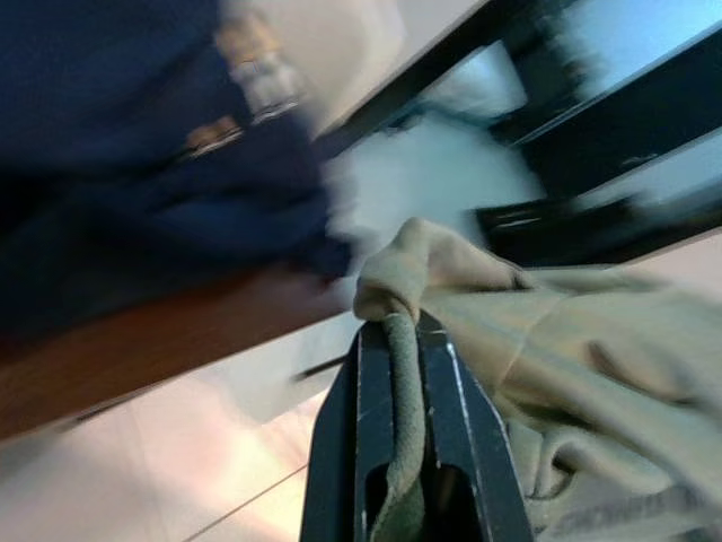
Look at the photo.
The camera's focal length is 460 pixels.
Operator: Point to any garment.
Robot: [530, 328]
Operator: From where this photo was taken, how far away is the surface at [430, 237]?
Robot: 129 mm
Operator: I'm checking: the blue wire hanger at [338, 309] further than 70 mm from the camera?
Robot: No blue wire hanger visible
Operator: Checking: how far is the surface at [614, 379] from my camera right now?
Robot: 120 mm
